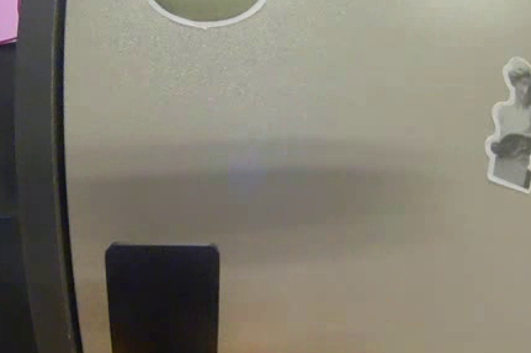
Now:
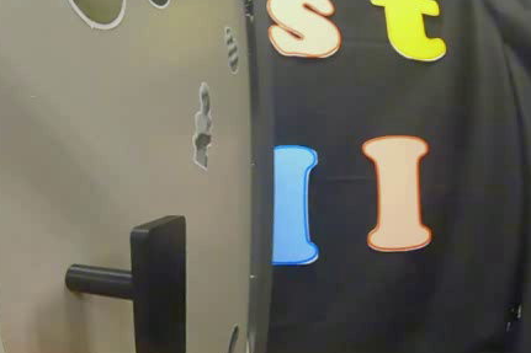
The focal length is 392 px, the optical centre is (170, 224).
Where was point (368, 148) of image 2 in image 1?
hidden
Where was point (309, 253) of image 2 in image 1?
hidden
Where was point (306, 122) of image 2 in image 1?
hidden
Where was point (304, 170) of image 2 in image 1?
hidden
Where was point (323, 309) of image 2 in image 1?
hidden
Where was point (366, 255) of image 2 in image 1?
hidden
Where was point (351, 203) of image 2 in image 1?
hidden
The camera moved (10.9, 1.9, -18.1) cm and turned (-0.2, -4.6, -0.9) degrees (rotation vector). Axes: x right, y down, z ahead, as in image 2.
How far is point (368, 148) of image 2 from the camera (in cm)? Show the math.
In image 1: hidden, so can't triangulate
Depth by eye: about 80.6 cm
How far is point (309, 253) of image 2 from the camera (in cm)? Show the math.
In image 1: hidden, so can't triangulate
Depth by eye: about 83.9 cm
